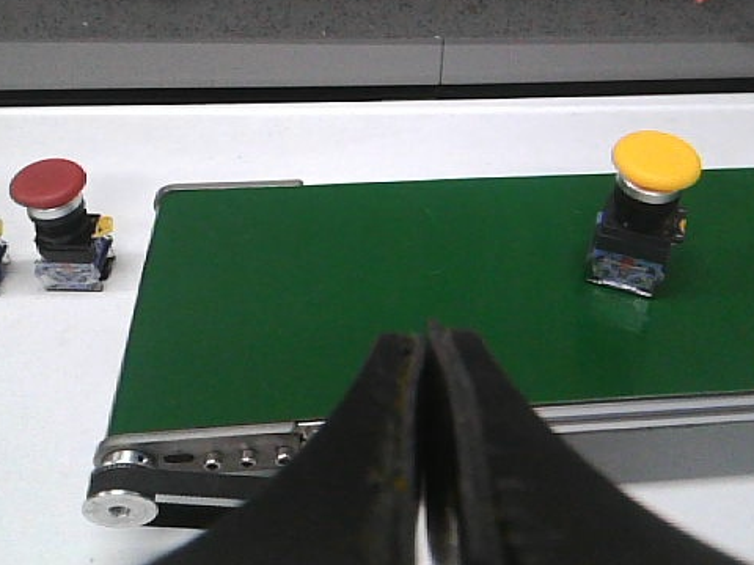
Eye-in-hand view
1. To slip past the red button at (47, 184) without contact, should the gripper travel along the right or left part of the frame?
right
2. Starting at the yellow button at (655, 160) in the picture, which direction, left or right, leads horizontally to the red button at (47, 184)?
left
